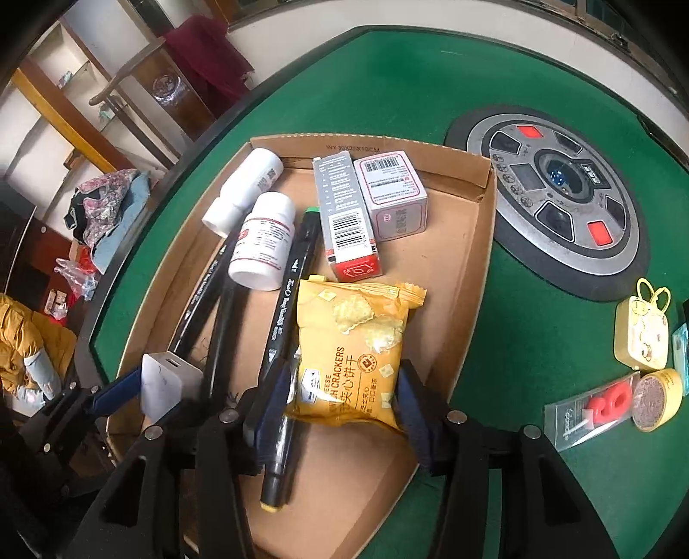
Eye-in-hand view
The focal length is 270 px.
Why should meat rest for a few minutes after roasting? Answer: Resting helps the meat hold on to its juices when it is cut.
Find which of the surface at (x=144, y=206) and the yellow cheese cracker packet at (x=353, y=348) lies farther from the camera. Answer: Farther: the surface at (x=144, y=206)
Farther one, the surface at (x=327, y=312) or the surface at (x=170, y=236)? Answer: I'd go with the surface at (x=170, y=236).
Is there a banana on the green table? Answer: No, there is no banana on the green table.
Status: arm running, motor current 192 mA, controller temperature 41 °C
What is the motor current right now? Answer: The motor current is 192 mA.
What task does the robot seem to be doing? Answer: Picking or placing items in a cardboard box.
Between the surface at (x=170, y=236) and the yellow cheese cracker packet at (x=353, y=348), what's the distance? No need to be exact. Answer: My estimate is 24 centimeters.
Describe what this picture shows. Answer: Black gripper fingers reach over a shallow cardboard box on a green table, with a yellow snack packet, white bottles, small boxes and dark markers in it, and a few small items on the table to the right.
